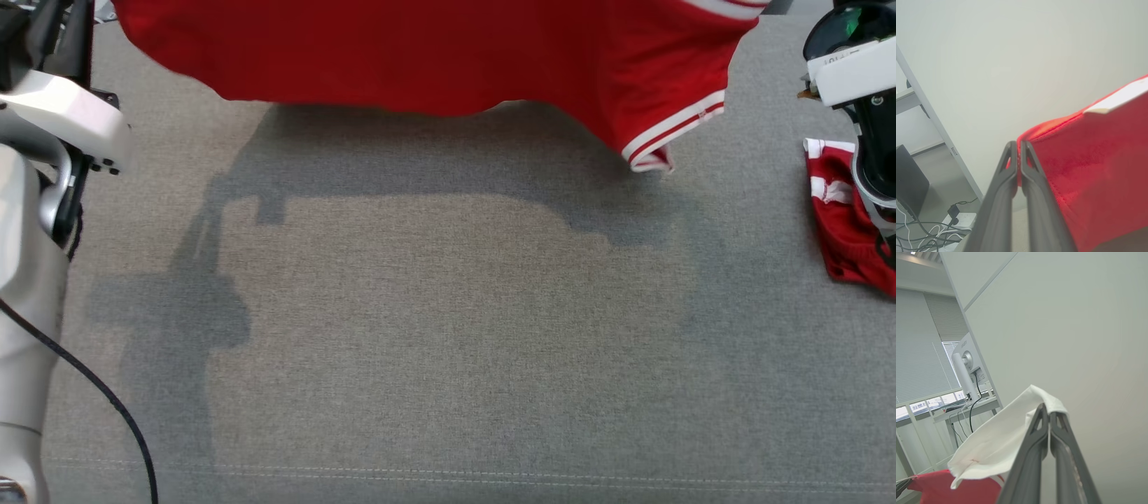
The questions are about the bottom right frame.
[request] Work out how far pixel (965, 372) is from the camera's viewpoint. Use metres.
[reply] Roughly 1.093 metres.
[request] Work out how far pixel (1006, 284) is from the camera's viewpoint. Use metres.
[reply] Roughly 0.689 metres.
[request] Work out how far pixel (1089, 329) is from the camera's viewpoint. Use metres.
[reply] Roughly 0.533 metres.
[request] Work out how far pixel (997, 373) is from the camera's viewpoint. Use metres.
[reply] Roughly 0.843 metres.
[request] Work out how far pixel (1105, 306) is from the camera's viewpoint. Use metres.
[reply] Roughly 0.488 metres.
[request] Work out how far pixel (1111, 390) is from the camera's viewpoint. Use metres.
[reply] Roughly 0.533 metres.
